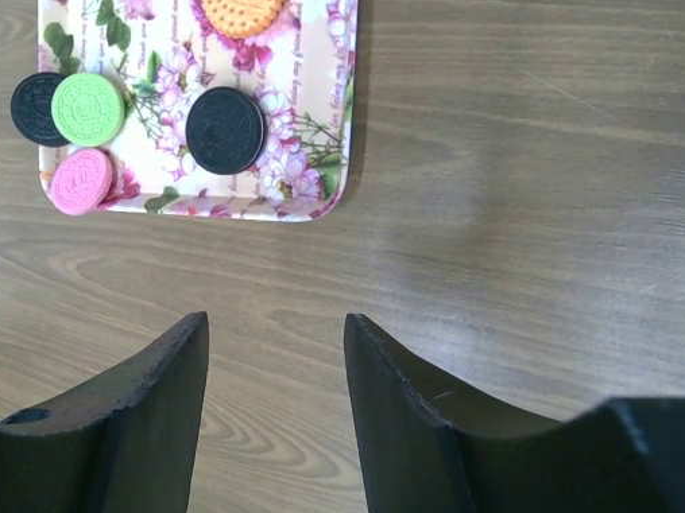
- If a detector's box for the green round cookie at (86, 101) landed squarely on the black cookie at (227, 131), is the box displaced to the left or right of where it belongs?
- Right
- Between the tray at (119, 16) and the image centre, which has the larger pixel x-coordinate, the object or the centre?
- The centre
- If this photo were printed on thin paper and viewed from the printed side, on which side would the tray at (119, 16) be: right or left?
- Left
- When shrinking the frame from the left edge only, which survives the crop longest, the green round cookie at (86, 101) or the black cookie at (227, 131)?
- The black cookie
